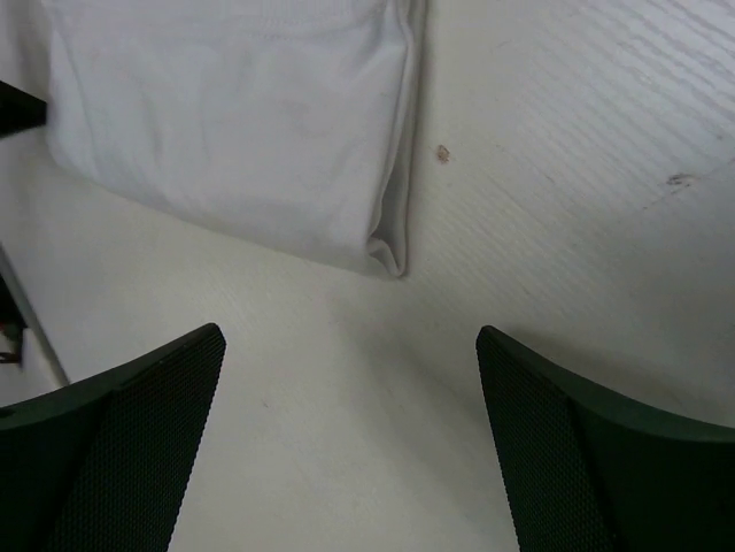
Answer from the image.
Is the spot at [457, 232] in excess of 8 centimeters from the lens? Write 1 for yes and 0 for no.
1
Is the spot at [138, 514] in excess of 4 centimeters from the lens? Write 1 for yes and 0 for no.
1
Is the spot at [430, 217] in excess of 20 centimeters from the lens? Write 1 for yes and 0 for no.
0
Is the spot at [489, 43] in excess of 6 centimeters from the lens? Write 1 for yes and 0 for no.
1
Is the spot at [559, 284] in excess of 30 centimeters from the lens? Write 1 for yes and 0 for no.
0
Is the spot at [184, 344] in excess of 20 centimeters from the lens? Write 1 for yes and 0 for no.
0
